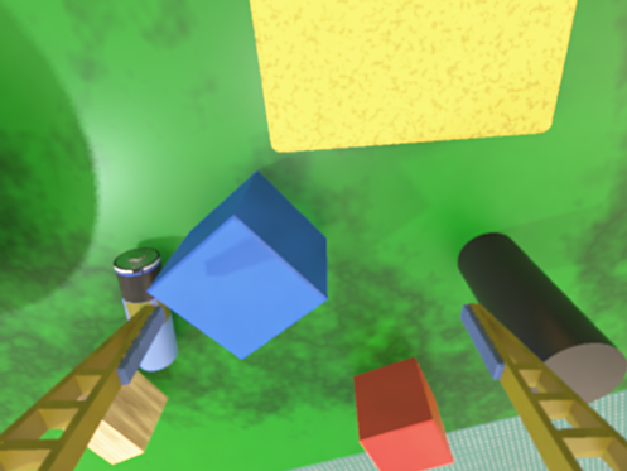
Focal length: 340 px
distance from the block at 129,421 to the cylinder at 540,316 is roughly 232 mm
The distance from the camera to the block at 129,421 is 222 mm.
The picture puts the cube at 246,269 at a depth of 135 mm.
The distance from the camera to the surface at 8,152 comes out to 167 mm.
